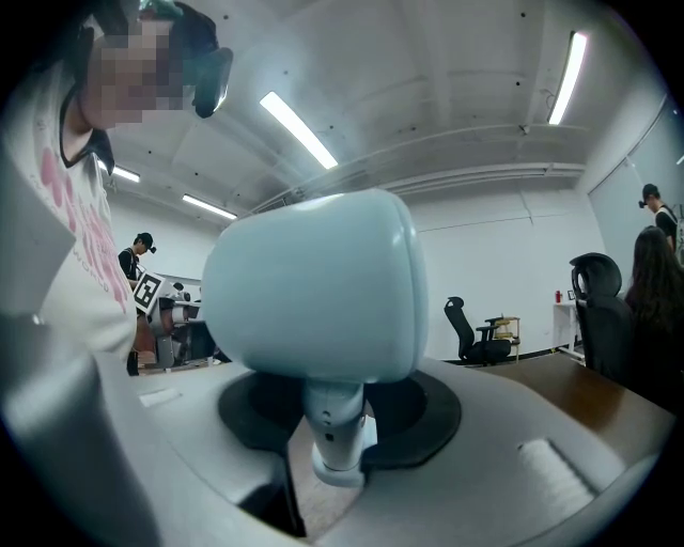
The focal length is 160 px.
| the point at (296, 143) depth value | 230 cm |
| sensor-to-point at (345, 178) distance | 279 cm |
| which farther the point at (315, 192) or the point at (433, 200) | The point at (315, 192) |
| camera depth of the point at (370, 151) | 259 cm |
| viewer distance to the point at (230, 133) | 175 cm |
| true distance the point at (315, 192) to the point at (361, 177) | 96 cm |
